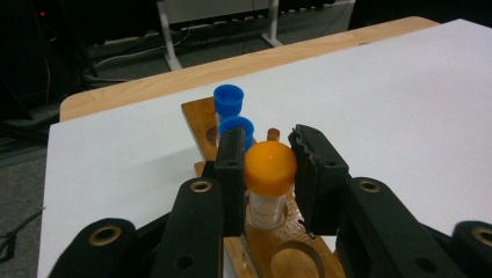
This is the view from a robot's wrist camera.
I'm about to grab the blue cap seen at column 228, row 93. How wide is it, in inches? 0.5 in
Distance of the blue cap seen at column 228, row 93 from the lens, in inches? 5.1 in
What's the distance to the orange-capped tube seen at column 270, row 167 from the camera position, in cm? 8.9 cm
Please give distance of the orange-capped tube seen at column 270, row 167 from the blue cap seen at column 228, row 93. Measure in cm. 5.6 cm
